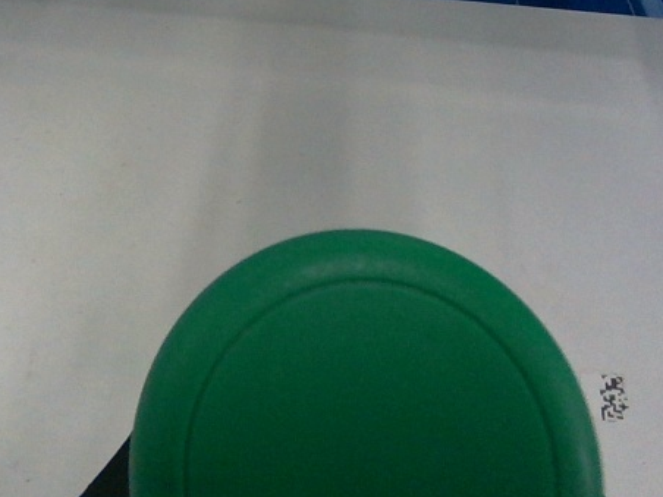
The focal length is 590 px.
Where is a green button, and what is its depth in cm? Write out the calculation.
Pixel: (365, 396)
Endpoints: (145, 382), (578, 382)
Size in the image = 578 − 145 = 433 px
True size ≈ 5.2 cm
Distance = focal length × true size ÷ size in the image = 590 × 5.2 ÷ 433 = 7.1 cm
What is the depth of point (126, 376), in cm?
24.2
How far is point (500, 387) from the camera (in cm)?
6.6
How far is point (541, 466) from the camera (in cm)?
6.4
